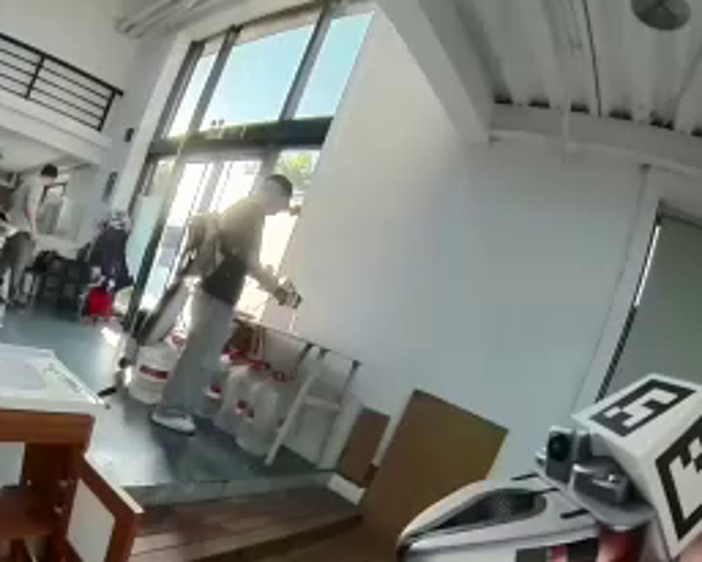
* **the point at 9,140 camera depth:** 471.0 cm.
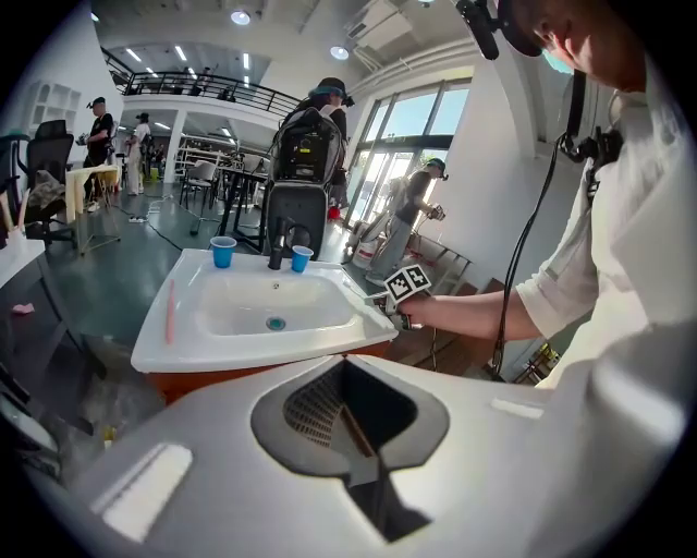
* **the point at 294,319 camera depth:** 51.6 cm.
